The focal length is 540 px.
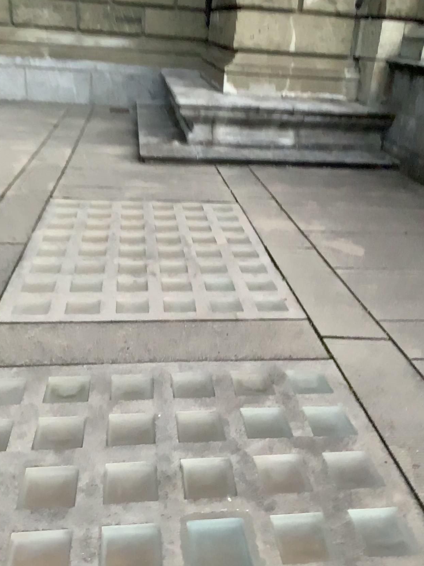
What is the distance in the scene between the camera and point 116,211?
4.51m

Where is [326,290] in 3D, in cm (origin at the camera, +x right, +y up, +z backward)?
(73, -5, -342)

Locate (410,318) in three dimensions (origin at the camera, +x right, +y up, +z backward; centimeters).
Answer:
(116, -21, -315)

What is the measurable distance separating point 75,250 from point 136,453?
2049 mm

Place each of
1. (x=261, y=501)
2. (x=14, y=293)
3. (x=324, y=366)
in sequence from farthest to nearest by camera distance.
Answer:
(x=14, y=293)
(x=324, y=366)
(x=261, y=501)

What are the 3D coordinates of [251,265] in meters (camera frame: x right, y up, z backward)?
(0.27, 0.12, -3.72)

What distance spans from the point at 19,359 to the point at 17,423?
452 millimetres

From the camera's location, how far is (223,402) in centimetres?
234

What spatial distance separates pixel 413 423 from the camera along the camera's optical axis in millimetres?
2282

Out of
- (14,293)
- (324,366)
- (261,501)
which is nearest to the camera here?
(261,501)

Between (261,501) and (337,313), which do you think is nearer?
(261,501)

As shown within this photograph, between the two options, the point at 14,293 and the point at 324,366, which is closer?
the point at 324,366

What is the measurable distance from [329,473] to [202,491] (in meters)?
0.48

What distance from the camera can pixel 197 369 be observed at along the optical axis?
2.54 meters

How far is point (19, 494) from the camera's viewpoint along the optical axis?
1.83 meters

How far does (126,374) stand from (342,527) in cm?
113

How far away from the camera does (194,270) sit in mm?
3585

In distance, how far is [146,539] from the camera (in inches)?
66.8

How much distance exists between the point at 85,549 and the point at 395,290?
2.55 metres

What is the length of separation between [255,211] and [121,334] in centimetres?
234

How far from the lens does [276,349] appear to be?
2.75m

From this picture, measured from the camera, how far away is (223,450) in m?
2.08
